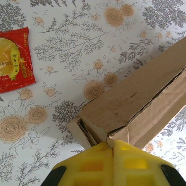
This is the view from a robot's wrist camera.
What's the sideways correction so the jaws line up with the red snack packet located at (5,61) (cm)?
left: 16.7 cm
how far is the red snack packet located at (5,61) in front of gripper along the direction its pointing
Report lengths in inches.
6.3 in
